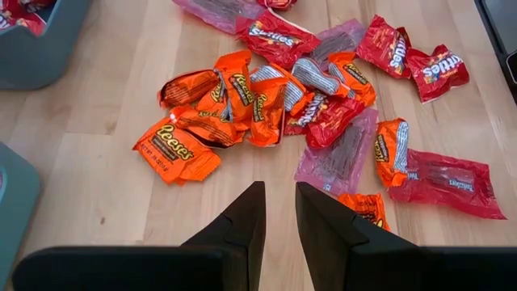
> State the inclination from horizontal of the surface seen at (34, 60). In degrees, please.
82
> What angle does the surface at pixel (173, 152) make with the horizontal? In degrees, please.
5
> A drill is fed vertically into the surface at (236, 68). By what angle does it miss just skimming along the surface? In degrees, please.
80
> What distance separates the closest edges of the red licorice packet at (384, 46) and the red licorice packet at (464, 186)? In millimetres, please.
93
